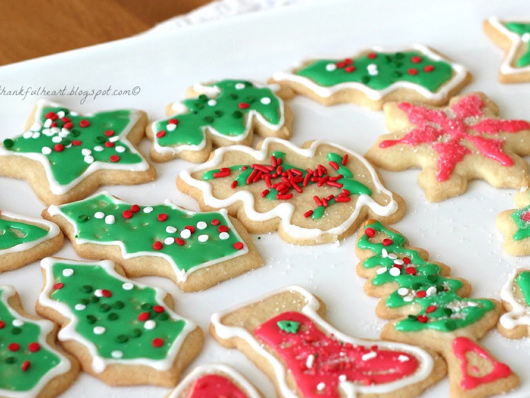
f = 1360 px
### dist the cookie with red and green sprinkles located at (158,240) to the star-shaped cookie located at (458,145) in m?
~0.131 m

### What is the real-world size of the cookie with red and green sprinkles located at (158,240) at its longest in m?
I'd put the cookie with red and green sprinkles located at (158,240) at 0.084 m.

